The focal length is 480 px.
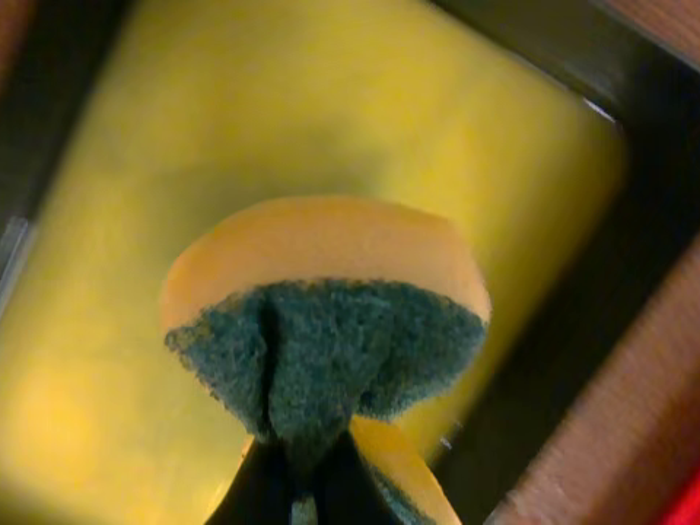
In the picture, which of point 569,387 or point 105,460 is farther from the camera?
point 105,460

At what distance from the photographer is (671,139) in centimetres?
15.2

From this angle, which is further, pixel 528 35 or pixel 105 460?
pixel 105 460

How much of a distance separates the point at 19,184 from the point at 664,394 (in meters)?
0.256

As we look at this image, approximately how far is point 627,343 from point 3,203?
0.780 feet

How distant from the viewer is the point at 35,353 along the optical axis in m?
0.165

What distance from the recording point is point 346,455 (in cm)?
7.2

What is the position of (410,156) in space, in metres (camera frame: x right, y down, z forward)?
(0.021, -0.036, 0.166)

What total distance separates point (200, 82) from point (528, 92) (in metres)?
0.110

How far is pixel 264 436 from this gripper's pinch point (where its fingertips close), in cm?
2.0

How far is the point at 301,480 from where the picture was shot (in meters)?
0.075

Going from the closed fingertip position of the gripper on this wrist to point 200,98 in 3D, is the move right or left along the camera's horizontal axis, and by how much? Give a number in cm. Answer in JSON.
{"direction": "left", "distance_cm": 4.1}

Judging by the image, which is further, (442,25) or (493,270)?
(493,270)

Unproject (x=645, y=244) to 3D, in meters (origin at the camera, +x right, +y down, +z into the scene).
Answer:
(0.091, -0.006, 0.154)

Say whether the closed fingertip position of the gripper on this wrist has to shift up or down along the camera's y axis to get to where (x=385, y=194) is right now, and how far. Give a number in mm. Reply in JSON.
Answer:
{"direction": "up", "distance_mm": 58}

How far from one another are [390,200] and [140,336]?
10.4cm

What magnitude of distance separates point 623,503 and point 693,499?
0.026 meters

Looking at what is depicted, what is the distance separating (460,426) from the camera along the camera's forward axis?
186 millimetres

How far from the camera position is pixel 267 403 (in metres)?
0.075

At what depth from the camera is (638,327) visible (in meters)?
0.193

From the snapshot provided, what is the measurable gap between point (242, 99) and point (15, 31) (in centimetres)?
7.9

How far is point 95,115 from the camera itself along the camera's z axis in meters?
0.152

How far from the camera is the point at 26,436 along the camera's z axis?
17.2 centimetres

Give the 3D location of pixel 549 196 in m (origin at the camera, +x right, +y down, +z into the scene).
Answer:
(0.070, -0.023, 0.174)

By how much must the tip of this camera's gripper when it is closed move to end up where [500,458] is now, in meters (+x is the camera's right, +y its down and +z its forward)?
(0.060, 0.033, 0.070)
